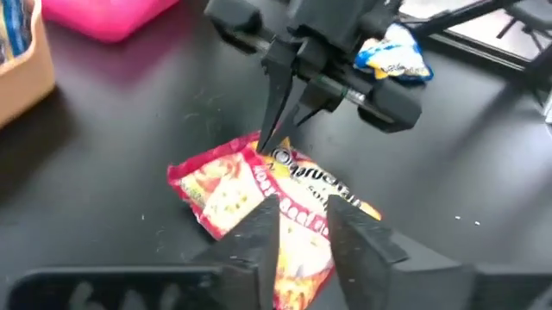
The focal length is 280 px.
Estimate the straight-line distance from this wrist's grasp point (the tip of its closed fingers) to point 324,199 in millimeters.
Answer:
104

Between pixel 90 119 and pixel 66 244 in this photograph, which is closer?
pixel 66 244

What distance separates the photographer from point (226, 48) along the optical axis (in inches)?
14.48

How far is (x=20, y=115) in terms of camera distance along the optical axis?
24.1 cm

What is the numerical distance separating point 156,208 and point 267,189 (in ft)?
0.29

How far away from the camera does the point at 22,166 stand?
0.21 m

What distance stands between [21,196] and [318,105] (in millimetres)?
230

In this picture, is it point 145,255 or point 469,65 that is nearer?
point 145,255

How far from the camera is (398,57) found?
393mm

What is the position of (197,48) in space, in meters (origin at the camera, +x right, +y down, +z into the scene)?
(-0.104, -0.139, 0.354)

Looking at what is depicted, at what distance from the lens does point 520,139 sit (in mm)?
386

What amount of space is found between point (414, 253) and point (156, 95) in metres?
0.29

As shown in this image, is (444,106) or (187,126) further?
(444,106)

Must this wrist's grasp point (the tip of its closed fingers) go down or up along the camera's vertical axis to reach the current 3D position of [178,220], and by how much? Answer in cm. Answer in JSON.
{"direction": "down", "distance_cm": 2.9}

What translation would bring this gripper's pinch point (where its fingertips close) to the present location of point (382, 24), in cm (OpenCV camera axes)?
(5.0, -9.6, 5.1)

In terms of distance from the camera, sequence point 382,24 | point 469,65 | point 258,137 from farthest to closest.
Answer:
point 469,65 > point 258,137 > point 382,24

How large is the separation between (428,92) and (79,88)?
0.44 m

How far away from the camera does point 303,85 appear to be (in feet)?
0.78

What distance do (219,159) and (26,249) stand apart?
0.455 ft

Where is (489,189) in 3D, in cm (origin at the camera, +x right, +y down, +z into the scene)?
(23.8, 3.6, 31.2)

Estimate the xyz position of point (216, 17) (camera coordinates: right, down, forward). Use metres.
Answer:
(-0.049, -0.109, 0.217)

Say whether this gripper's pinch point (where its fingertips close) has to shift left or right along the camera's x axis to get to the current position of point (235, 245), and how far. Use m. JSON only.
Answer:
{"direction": "left", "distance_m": 0.020}

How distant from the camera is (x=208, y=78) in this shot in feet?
1.06

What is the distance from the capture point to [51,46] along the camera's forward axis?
0.30m

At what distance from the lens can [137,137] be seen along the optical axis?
0.831ft

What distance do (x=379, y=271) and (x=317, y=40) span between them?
0.18m

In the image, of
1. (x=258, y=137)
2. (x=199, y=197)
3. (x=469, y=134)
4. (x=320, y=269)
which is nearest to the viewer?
(x=320, y=269)
